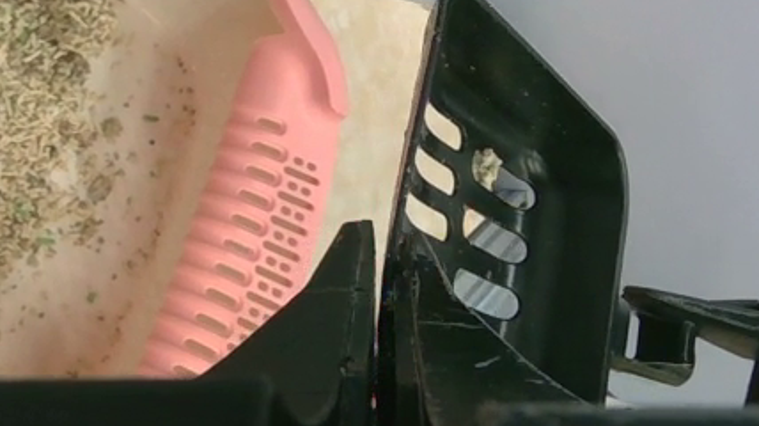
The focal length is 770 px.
The side-to-side move that centers the gripper on the litter box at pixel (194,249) is 8.5 centimetres left.
Only counting the approach direction, the litter box is forward of the fingertip plane by 10.7 centimetres.
